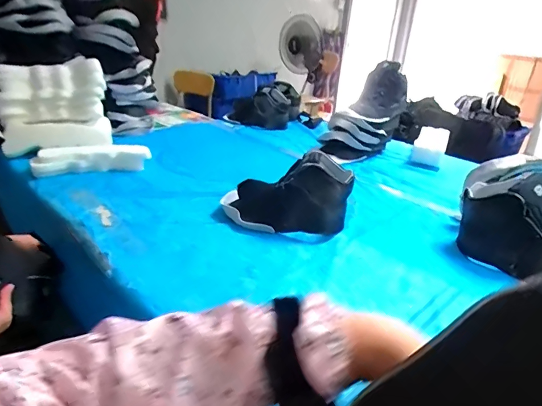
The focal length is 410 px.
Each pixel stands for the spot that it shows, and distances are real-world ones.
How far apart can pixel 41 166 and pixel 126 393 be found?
101.4 centimetres

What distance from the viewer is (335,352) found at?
23.4 cm

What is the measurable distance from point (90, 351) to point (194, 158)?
1047 mm

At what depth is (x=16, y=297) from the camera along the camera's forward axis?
32.22 inches

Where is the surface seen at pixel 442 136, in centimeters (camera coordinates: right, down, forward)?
(56.7, -21.9, 135.4)

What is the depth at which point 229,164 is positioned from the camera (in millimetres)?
1234

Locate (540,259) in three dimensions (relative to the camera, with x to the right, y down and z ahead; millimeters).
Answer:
(470, 99, 716)

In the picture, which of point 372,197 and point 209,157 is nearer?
point 372,197

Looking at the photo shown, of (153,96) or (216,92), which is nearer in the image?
(153,96)

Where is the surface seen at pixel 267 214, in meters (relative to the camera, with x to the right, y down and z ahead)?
(-0.007, 0.023, 0.824)

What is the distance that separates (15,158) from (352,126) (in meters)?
0.994

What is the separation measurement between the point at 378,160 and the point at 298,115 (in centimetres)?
47.0

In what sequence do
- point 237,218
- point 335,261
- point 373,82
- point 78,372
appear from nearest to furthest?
point 78,372, point 335,261, point 237,218, point 373,82

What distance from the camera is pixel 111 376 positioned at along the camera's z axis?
9.20 inches

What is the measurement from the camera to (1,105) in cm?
123.1

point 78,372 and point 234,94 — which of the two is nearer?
point 78,372

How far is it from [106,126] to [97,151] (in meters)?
0.256

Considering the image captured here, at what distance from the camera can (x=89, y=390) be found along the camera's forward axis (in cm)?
22.9

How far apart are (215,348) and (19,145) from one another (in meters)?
1.407

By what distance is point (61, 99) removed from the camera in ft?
4.077

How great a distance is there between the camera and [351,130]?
1.269 m

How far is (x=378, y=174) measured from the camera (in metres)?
1.168

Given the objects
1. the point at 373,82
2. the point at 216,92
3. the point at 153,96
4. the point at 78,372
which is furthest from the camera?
the point at 216,92
